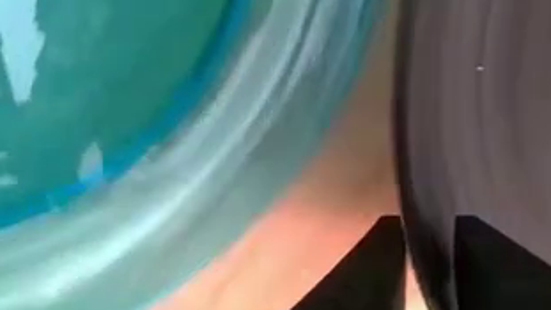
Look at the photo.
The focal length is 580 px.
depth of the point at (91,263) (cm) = 11
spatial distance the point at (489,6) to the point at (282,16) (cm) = 4
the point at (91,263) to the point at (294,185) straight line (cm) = 4
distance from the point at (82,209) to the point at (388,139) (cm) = 6
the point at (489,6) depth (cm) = 10
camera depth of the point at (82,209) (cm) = 11
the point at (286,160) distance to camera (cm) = 11
